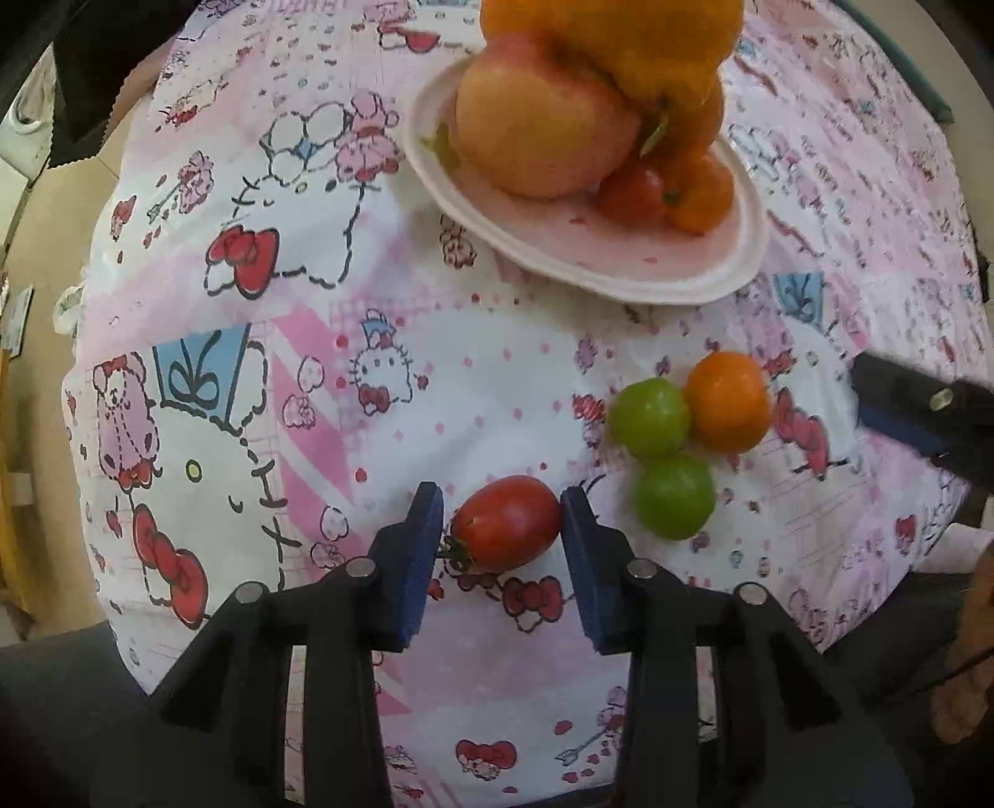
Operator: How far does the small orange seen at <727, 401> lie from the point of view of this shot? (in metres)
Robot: I'd estimate 0.13 metres.
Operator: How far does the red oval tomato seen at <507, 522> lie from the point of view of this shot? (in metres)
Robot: I'd estimate 0.11 metres.
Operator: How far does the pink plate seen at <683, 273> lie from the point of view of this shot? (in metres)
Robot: I'd estimate 0.16 metres.
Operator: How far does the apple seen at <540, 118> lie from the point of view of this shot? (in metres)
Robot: I'd estimate 0.11 metres.
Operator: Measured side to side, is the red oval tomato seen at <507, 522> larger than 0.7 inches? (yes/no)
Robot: Yes
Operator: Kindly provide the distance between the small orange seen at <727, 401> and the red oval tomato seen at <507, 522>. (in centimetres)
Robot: Somewhere around 10 centimetres.
